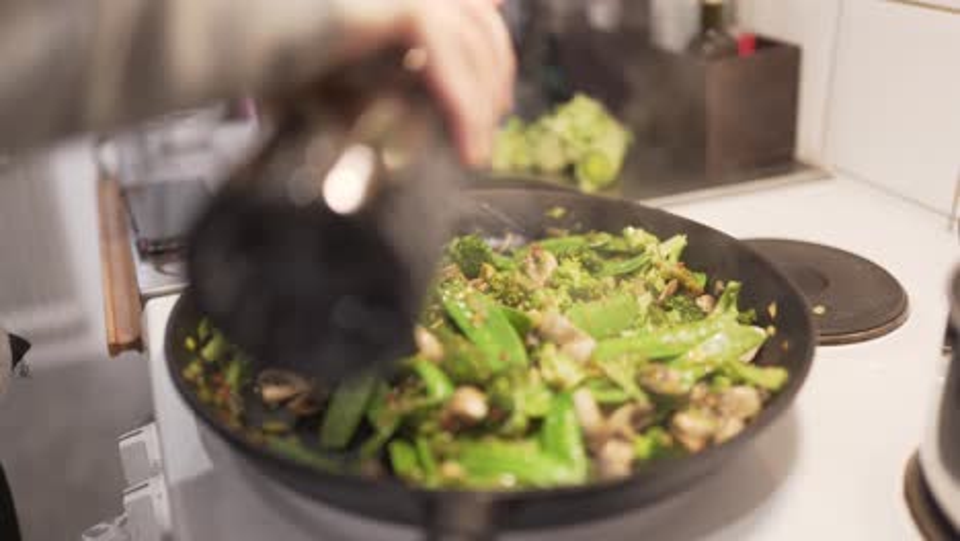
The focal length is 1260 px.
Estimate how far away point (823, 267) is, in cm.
67.1
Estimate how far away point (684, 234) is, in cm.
63.4
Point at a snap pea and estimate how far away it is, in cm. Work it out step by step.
Position in the image: (661, 341)
Edges: (593, 355), (727, 324)
Size in the image = √((727 − 593)² + (355 − 324)²) = 138 px
Physical size ≈ 6.0 cm
Depth = focal length × physical size / size in the image = 1260 × 6.0 / 138 = 54.8 cm
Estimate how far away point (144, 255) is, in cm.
72.1
